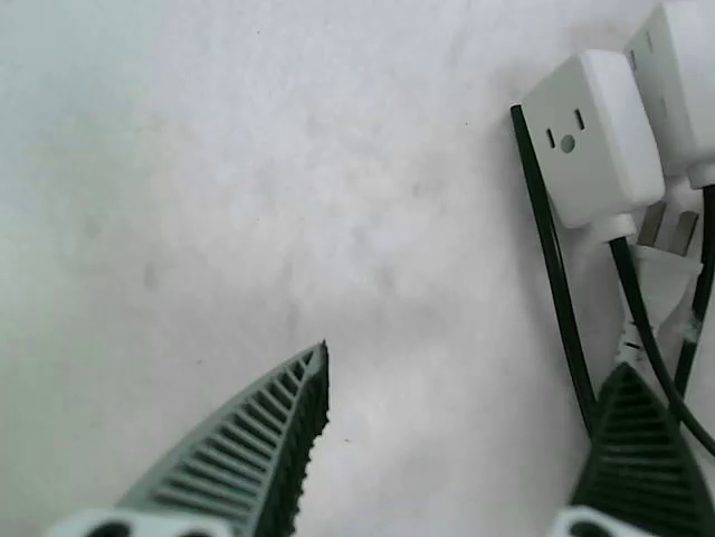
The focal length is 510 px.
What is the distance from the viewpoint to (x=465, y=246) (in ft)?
0.52

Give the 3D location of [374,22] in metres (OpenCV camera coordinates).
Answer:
(0.009, -0.078, 0.166)

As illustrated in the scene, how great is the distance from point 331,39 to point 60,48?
0.302 feet

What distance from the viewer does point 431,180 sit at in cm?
16.0

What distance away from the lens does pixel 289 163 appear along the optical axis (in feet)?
0.53

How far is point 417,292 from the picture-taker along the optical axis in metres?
0.16

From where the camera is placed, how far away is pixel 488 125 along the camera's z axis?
0.16m

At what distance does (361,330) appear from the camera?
0.514 ft

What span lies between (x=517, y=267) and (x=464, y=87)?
0.06m

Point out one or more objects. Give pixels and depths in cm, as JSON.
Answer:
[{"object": "socket", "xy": [587, 134], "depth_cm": 13.9}, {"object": "loose plug", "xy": [661, 274], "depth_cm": 14.4}]

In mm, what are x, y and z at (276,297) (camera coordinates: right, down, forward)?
(-22, 11, 159)

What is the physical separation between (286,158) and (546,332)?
97 mm

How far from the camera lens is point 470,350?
15.4 cm

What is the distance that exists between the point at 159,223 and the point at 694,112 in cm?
16.1

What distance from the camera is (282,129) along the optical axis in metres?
0.16
